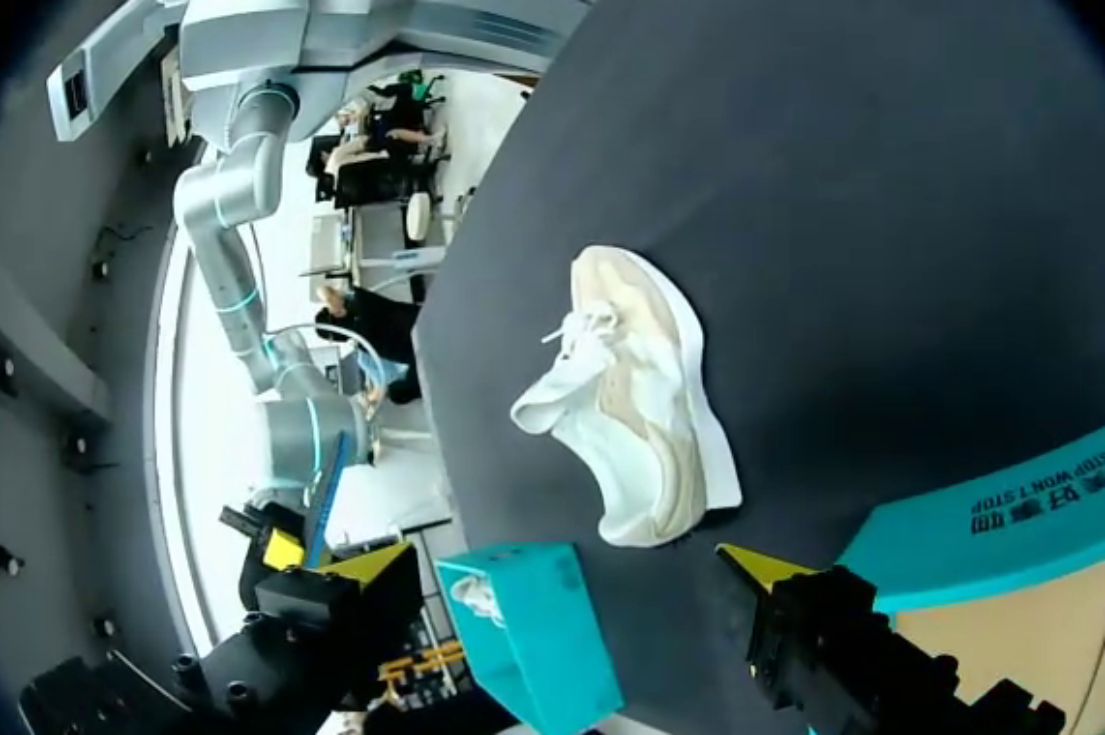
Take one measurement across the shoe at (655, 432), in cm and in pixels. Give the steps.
Actual span ≈ 20.4 cm
Edges: (567, 317), (712, 508)
Span in the image = √((712 - 567)² + (508 - 317)²) = 240 px
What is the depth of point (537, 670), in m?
0.477
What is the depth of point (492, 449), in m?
0.779
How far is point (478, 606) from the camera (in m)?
0.663
